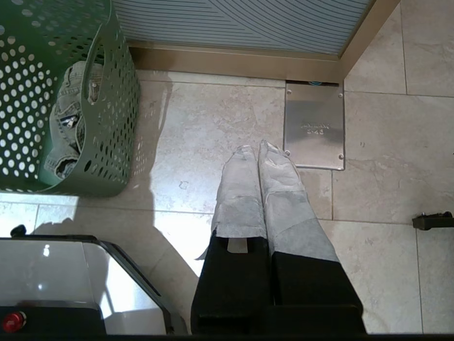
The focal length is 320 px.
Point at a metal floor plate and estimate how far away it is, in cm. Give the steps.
Position in the image: (314, 126)
Opposite edges: (313, 167), (316, 84)
Apparent size = sqrt((316 - 313)^2 + (167 - 84)^2) = 83 px
Physical size: about 22.4 cm
Distance = focal length * physical size / apparent size = 320 * 22.4 / 83 = 86.4 cm
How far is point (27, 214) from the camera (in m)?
0.761
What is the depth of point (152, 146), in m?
0.796
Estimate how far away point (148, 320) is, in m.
0.483
